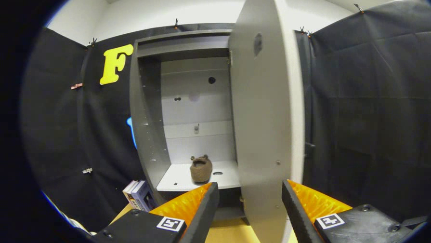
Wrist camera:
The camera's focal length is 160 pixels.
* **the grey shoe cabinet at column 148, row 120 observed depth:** 58.7 cm
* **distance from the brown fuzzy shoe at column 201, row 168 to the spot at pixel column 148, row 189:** 40.0 cm
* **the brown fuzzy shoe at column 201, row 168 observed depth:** 57.0 cm
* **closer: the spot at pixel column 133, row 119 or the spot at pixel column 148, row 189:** the spot at pixel column 133, row 119
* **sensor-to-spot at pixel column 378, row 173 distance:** 43.7 cm
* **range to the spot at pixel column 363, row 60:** 49.3 cm
